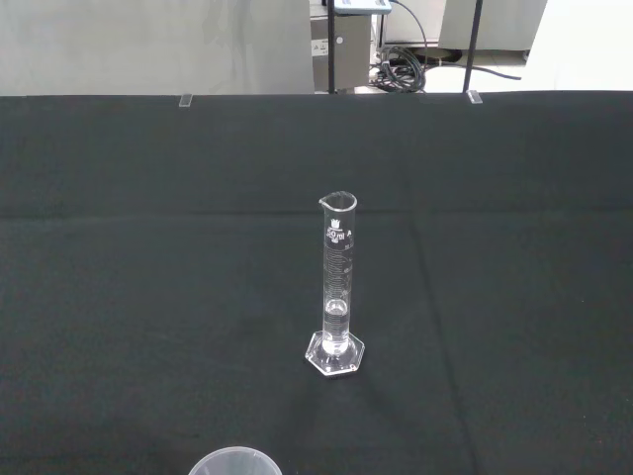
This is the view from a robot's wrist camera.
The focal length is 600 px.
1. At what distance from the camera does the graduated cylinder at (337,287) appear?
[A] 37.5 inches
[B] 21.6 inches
B
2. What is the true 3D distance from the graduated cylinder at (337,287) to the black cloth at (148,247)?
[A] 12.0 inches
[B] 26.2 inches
A
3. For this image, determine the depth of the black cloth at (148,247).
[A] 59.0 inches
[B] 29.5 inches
B
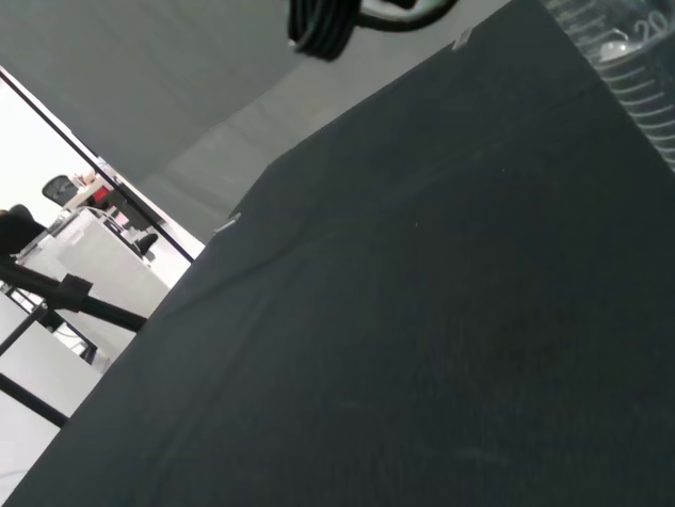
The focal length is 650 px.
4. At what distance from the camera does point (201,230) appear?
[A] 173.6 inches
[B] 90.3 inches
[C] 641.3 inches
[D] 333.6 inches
B
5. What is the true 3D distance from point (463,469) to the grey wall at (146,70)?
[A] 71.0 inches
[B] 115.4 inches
A
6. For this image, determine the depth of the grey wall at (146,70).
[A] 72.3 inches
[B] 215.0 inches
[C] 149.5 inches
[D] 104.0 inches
A
